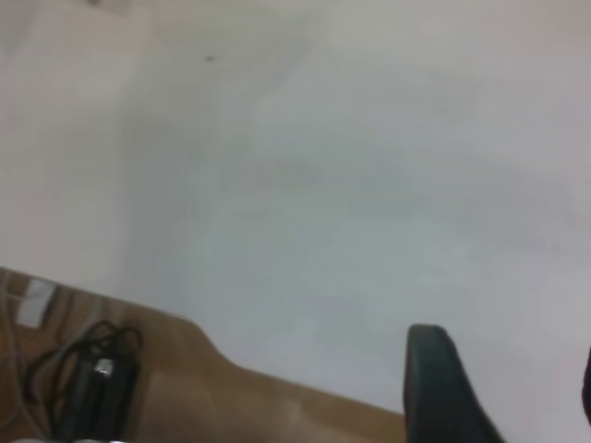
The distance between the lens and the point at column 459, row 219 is 0.473 metres.
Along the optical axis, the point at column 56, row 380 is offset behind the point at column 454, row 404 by 1.245 metres.
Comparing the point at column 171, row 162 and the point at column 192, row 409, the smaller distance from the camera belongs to the point at column 171, row 162.
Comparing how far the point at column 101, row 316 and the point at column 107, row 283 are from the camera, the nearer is the point at column 107, row 283.
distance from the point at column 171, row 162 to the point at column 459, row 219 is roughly 0.263 metres
